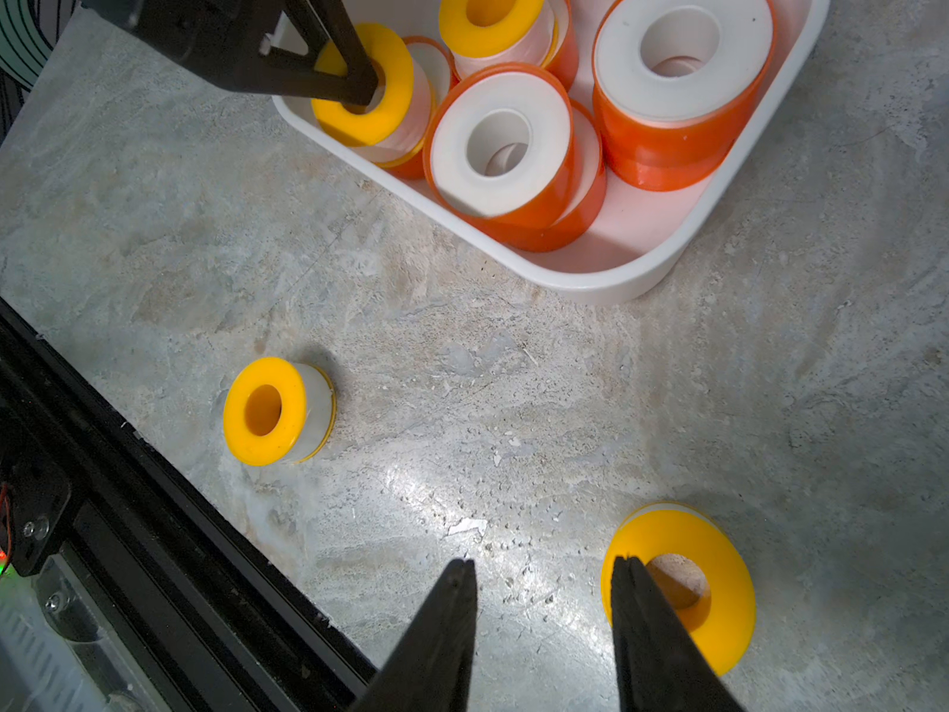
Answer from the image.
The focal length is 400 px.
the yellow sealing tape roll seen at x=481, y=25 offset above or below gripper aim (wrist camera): 13.7 centimetres up.
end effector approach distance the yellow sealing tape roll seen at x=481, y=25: 19.7 centimetres.
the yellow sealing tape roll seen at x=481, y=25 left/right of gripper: Left.
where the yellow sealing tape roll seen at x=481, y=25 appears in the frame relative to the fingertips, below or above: Above.
